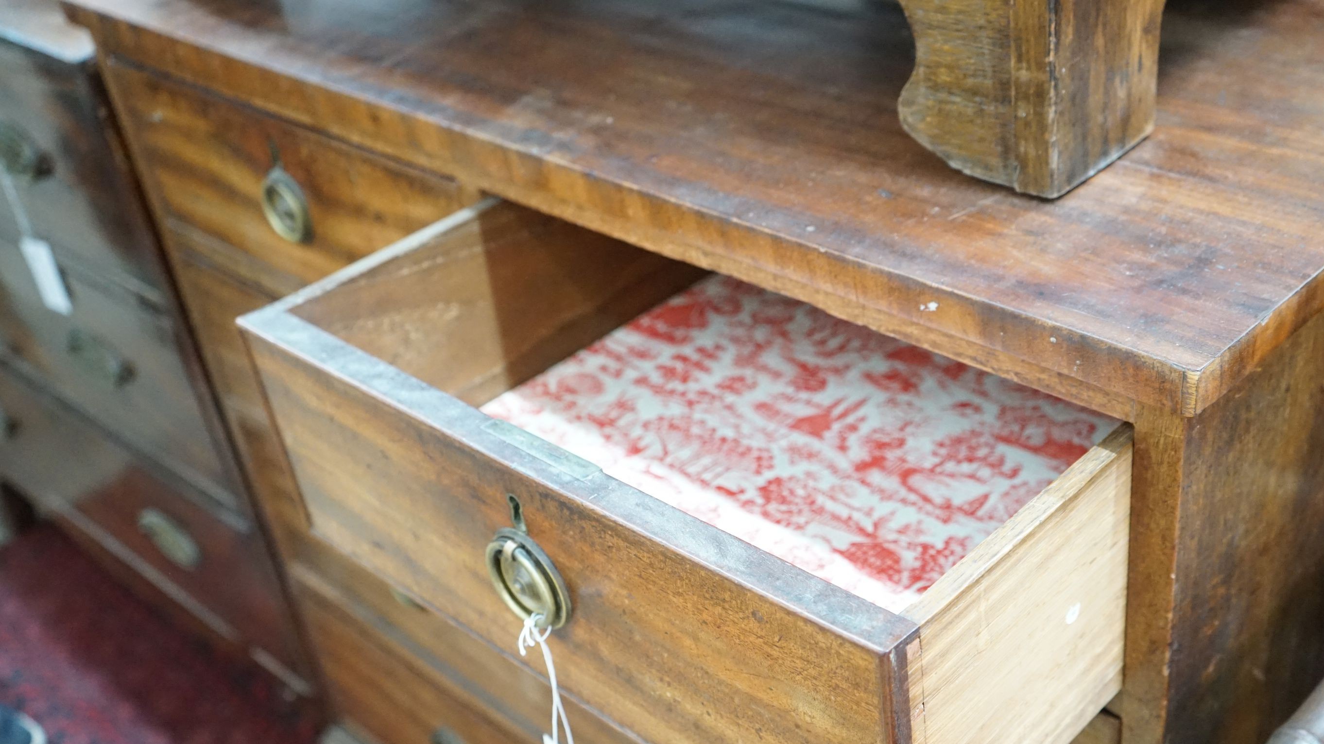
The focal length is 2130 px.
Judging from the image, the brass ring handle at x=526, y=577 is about 5.8 centimetres long.
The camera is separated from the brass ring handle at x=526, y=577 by 110.8 centimetres.
